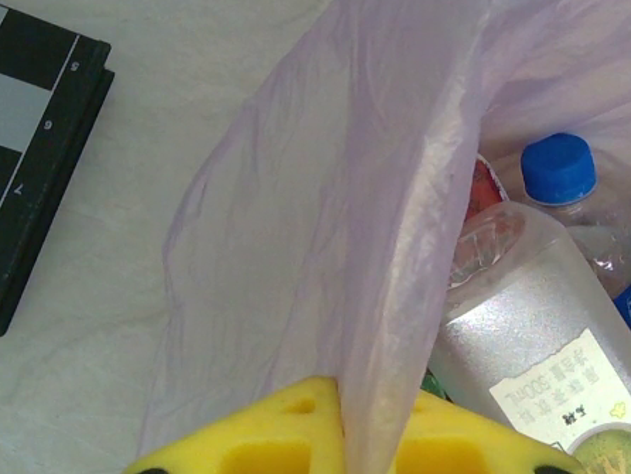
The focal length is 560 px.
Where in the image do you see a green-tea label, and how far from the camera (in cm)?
(566, 354), 15.4 cm

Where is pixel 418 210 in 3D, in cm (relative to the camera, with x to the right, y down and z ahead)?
(1.4, -0.4, 7.3)

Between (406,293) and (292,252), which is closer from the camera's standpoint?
(406,293)

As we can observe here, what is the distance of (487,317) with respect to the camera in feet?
0.51

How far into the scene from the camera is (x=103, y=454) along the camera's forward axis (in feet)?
1.11

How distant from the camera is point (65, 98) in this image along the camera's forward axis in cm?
32.6

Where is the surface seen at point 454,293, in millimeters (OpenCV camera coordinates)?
(39, 16, 156)

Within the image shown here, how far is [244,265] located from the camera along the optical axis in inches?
14.53

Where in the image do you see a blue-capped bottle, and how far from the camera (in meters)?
(559, 173), 0.229 meters

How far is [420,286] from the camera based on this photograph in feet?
0.23

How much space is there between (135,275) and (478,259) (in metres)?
0.26

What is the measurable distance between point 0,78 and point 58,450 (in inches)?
8.46

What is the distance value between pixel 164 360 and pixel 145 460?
0.983 ft

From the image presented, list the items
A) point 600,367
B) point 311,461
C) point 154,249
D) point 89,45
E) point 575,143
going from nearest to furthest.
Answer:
point 311,461 → point 600,367 → point 575,143 → point 89,45 → point 154,249

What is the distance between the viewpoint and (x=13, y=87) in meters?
0.32

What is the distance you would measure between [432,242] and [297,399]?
3.0 centimetres

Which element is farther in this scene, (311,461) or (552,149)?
(552,149)

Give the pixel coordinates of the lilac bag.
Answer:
(391, 211)

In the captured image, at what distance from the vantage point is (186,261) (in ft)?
1.20

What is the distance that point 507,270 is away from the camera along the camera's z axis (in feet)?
0.51
